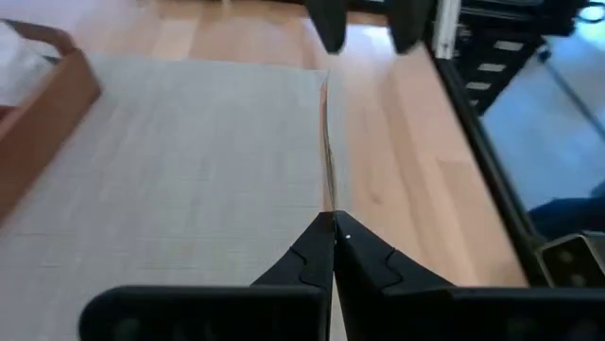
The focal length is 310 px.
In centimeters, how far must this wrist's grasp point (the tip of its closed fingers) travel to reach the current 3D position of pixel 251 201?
16.3

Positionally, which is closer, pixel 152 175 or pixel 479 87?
pixel 152 175

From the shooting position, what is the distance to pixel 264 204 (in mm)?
263

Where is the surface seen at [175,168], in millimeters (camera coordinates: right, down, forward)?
(-115, -5, 271)

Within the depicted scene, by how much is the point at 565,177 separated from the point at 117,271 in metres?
1.777

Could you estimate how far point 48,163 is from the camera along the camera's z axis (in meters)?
0.254

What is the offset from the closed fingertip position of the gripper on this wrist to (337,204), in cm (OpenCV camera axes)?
(1.9, 0.8, 16.4)

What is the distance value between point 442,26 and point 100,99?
43.8 centimetres

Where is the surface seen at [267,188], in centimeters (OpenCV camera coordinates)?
(-3.4, 1.4, 27.2)

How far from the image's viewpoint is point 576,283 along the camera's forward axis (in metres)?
0.228

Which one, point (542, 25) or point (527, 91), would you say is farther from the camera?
point (527, 91)

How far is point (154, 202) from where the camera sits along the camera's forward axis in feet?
0.818

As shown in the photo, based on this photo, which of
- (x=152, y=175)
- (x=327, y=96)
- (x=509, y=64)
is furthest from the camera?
(x=509, y=64)

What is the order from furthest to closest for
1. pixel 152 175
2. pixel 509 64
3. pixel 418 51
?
pixel 509 64, pixel 418 51, pixel 152 175

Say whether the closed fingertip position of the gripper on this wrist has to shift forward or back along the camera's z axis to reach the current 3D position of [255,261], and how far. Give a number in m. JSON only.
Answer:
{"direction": "forward", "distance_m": 0.123}

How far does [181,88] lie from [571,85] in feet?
7.733

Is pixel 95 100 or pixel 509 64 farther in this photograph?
pixel 509 64

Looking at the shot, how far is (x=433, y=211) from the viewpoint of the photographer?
0.282 m

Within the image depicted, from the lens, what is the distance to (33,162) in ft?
0.782

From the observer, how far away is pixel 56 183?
0.247 metres

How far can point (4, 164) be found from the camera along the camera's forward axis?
21.4cm

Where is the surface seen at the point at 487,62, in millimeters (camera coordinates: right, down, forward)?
(327, -198, 545)

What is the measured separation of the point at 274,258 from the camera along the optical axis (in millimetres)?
236

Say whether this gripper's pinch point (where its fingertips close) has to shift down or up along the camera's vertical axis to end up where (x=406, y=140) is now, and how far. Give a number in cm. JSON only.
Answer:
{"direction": "up", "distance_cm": 5.5}

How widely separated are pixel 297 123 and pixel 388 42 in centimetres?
22.3

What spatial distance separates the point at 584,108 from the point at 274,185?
220.7 cm

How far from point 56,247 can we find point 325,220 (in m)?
0.225
